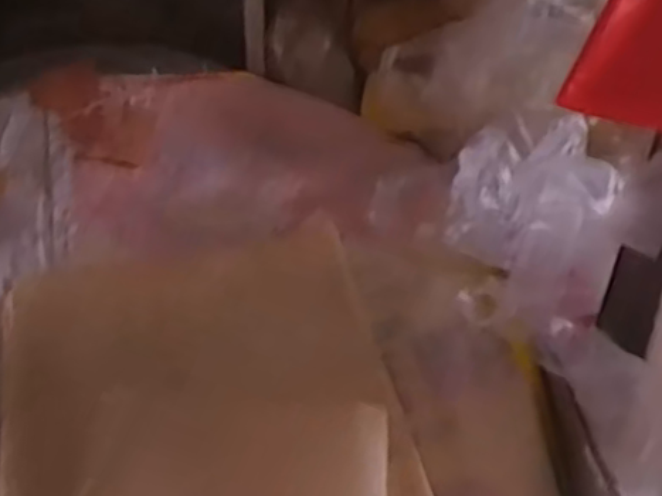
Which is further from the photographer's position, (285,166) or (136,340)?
(285,166)

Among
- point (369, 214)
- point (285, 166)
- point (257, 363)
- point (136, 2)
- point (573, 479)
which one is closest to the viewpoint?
point (573, 479)

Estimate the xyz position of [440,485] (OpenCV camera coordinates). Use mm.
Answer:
(78, 172, 598)

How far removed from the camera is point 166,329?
73.3 centimetres

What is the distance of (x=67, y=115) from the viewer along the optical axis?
0.943 metres

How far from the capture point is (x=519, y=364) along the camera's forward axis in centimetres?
66.4

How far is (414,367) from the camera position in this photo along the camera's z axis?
68.8cm

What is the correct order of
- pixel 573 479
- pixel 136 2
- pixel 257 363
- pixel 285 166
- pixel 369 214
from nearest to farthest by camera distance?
pixel 573 479 < pixel 257 363 < pixel 369 214 < pixel 285 166 < pixel 136 2

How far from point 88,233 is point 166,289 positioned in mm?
108

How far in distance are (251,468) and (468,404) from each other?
0.588 feet

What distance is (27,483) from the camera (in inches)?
23.49

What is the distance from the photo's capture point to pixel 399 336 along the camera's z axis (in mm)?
713

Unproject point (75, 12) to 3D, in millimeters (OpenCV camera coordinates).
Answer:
(-432, -401, 1338)

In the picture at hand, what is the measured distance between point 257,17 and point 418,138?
0.256 metres

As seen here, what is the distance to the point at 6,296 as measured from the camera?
0.724 m

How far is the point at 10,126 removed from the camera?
36.27 inches

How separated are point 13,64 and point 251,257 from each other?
22.05 inches

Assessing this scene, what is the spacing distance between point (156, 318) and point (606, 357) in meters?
0.381

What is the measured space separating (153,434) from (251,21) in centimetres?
56.0

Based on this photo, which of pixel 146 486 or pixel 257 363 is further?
pixel 257 363

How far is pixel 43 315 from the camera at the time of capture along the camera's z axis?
72.6 centimetres

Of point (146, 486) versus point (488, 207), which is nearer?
point (146, 486)

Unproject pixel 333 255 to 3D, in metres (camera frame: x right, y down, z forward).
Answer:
(0.002, 0.008, 0.788)
